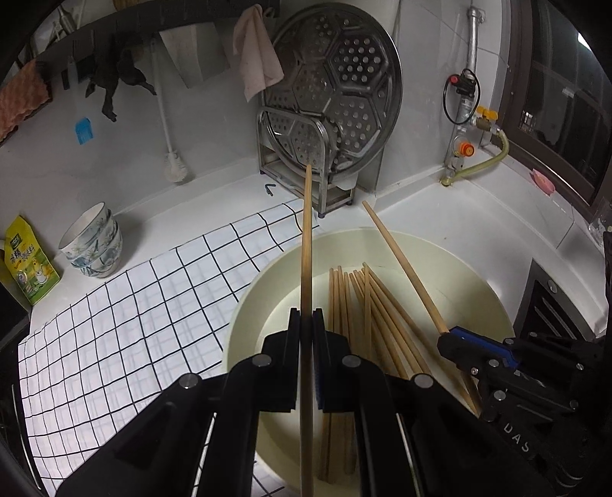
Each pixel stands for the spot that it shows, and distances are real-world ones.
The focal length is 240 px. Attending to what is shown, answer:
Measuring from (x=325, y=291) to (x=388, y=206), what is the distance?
0.253 m

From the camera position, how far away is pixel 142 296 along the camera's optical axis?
28.2 cm

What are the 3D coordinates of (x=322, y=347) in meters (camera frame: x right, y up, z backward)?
(0.007, -0.036, -0.088)

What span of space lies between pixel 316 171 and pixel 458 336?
0.322m

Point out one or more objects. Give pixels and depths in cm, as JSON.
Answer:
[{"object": "cream basin", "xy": [245, 306], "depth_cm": 20.1}, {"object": "checked cloth", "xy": [115, 329], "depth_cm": 24.3}]

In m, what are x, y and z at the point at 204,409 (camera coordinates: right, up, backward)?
(-0.034, -0.052, -0.062)

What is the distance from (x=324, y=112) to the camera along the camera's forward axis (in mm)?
310

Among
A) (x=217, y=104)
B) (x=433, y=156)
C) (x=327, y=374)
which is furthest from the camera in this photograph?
(x=433, y=156)

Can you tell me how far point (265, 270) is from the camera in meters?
0.223

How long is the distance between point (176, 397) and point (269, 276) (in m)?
0.174

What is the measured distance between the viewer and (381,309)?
0.839ft

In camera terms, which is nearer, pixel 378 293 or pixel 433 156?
pixel 378 293

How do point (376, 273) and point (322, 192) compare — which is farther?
point (322, 192)

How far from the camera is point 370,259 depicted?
294 mm

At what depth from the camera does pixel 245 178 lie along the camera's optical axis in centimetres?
50.6

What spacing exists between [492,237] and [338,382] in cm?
52.1

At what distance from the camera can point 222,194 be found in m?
0.462

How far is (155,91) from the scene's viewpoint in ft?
0.799
